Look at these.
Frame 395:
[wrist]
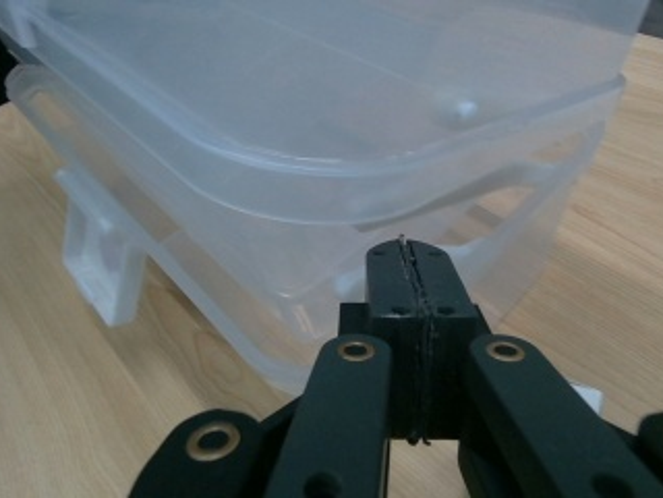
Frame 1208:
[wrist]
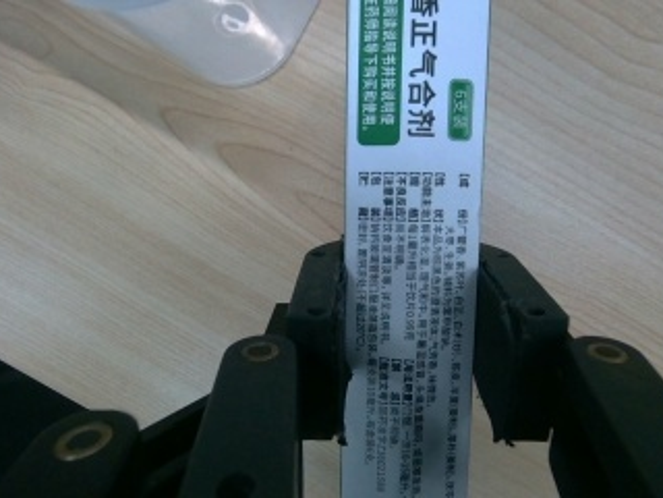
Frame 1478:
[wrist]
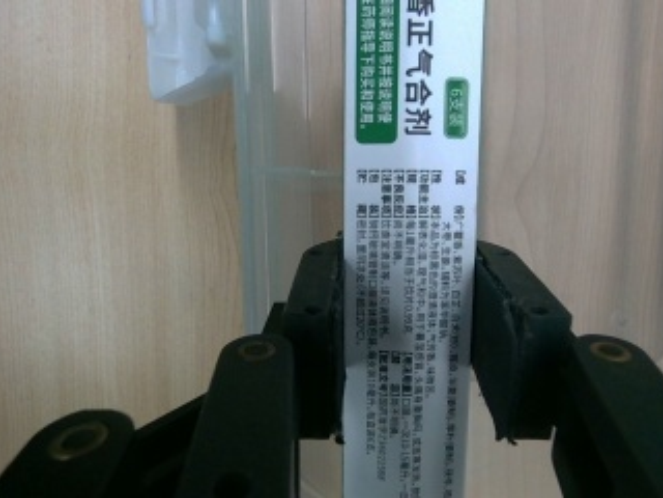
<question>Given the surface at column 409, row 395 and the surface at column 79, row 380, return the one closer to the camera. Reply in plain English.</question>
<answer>Pretty sure it's the surface at column 409, row 395.</answer>
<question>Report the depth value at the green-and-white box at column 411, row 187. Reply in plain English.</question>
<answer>It's 0.091 meters away.</answer>
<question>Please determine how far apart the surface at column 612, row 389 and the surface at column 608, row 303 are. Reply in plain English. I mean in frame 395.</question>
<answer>That's roughly 0.050 meters.</answer>
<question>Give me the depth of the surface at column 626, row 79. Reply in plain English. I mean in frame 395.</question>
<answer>About 0.354 meters from the camera.</answer>
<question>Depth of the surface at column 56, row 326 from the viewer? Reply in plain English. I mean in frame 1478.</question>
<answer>It's 0.221 meters away.</answer>
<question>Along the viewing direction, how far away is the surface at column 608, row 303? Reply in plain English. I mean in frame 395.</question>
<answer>The camera is 0.238 meters from the surface at column 608, row 303.</answer>
